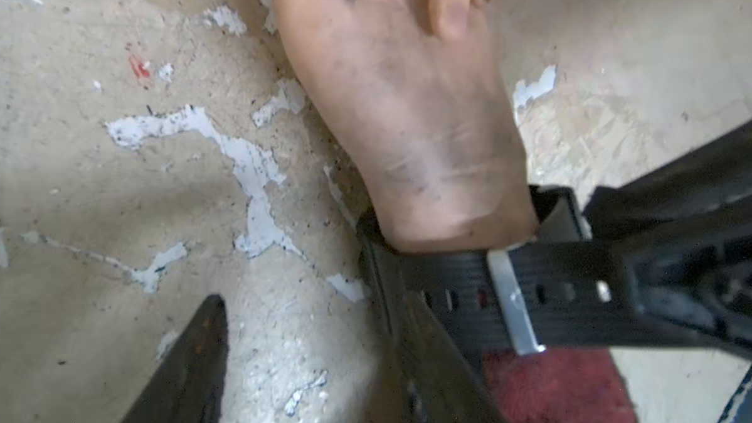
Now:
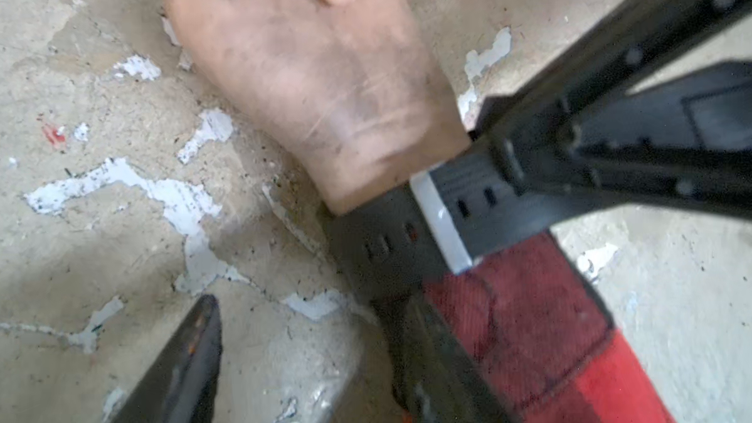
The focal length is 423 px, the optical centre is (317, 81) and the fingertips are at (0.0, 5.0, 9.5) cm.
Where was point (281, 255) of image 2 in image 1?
[332, 235]
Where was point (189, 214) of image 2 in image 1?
[256, 177]
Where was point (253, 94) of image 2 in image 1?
[351, 110]
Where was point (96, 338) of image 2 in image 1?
[158, 279]
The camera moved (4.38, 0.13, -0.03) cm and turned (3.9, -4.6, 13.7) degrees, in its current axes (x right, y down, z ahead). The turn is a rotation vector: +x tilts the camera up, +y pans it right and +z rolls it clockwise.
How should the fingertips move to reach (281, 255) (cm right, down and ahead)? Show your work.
In image 1: (332, 235)
Lens distortion: small
With the camera's turn undone = (332, 235) rotated by (-3.9, 4.6, -13.7) degrees = (408, 257)
Disparity in x = 408 - 281 = 127 px
Pixels from centre = 408 - 317 = 91 px
Depth = (focal length * move right - pixels from centre * move ahead) / disparity = (423 * 4.38 - 91 * (-0.03)) / 127 = (1852.74 - (-2.73)) / 127 = 1855.47 / 127 = 14.6 cm
Right of the camera ~ -1.2 cm
Down from the camera ~ 5.6 cm
From the fingertips = (right, down, depth) - fingertips = (-1.2, 5.6, 14.6) - (0.0, 5.0, 9.5) = (-1.2, 0.6, 5.1) cm
Between the fingers? no
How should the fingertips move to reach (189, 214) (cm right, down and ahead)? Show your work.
In image 1: (256, 177)
Lens distortion: small
With the camera's turn undone = (256, 177) rotated by (-3.9, 4.6, -13.7) degrees = (317, 215)
Disparity in x = 317 - 189 = 128 px
Pixels from centre = 317 - 317 = 0 px
Depth = (focal length * move right - pixels from centre * move ahead) / disparity = (423 * 4.38 - 0 * (-0.03)) / 128 = (1852.74 - 0) / 128 = 1852.74 / 128 = 14.5 cm
Right of the camera ~ -4.4 cm
Down from the camera ~ 4.3 cm
From the fingertips = (right, down, depth) - fingertips = (-4.4, 4.3, 14.5) - (0.0, 5.0, 9.5) = (-4.4, -0.7, 5.0) cm
Between the fingers? no
